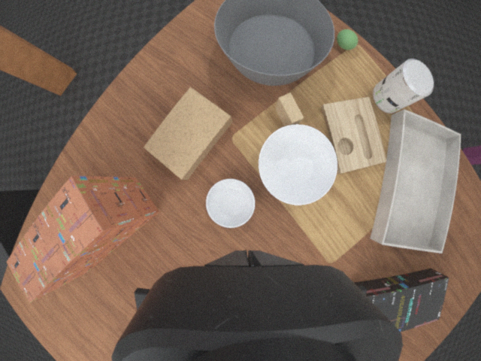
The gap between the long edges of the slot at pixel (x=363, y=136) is 1.9 centimeters.
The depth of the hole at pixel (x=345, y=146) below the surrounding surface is 1.2 centimeters.
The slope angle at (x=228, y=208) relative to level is 0 deg.
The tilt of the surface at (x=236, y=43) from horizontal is 0 deg.
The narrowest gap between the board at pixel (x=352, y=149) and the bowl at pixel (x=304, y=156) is 2.8 centimeters.
